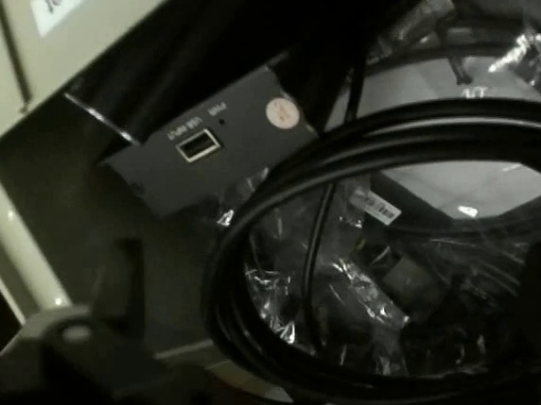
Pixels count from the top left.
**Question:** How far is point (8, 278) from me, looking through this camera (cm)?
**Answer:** 23.5 cm

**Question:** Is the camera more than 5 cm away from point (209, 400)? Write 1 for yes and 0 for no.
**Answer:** 1

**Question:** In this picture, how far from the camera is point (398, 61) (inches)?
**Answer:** 10.2 in

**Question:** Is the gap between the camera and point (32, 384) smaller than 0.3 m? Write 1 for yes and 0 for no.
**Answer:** 1

